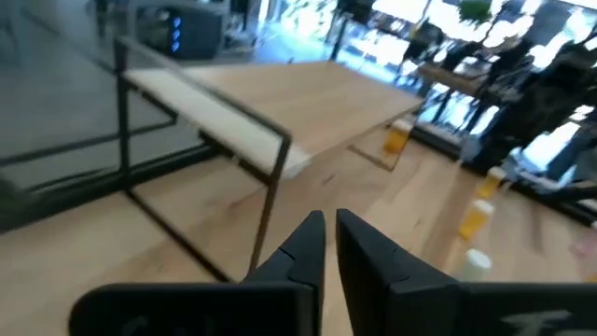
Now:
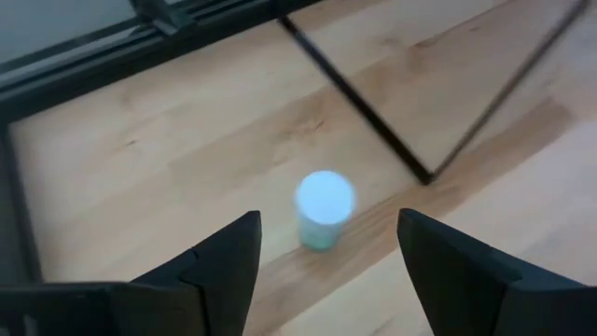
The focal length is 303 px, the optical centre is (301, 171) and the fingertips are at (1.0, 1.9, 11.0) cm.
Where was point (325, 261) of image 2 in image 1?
out of view
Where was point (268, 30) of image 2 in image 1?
[113, 200]
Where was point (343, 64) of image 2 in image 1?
[178, 222]
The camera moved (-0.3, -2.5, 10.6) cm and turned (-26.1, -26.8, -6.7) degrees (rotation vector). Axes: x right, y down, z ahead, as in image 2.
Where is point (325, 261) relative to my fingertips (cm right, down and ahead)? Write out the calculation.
Match in image 1: out of view, so can't triangulate
Estimated depth ≈ 18.9 cm
Right of the camera = (x - centre x) × depth / focal length = (325 - 301) × 18.9 / 303 = 1.5 cm
Down from the camera = (y - centre y) × depth / focal length = (261 - 171) × 18.9 / 303 = 5.6 cm
Offset = (right, down, depth) - fingertips = (1.5, 5.6, 18.9) - (1.0, 1.9, 11.0) = (0.5, 3.7, 7.9) cm
Is that point where the fingertips would close? no
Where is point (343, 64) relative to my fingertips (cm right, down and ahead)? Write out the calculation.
Match in image 1: (178, 222)
Lens distortion: small, but the shift is too small to rely on once the turn is undone
Estimated depth ≈ 26.7 cm
Right of the camera = (x - centre x) × depth / focal length = (343 - 301) × 26.7 / 303 = 3.7 cm
Down from the camera = (y - centre y) × depth / focal length = (64 - 171) × 26.7 / 303 = -9.4 cm
Offset = (right, down, depth) - fingertips = (3.7, -9.4, 26.7) - (1.0, 1.9, 11.0) = (2.7, -11.3, 15.7) cm
Is that point where the fingertips would close? no
